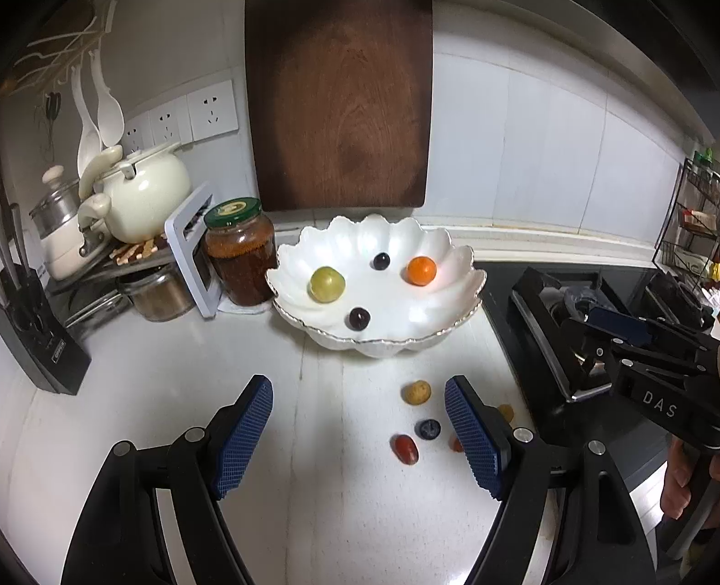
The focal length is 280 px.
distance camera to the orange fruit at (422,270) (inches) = 15.8
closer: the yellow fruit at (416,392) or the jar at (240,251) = yellow fruit
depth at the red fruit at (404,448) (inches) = 9.0
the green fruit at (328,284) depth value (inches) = 14.6
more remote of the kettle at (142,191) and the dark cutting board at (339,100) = dark cutting board
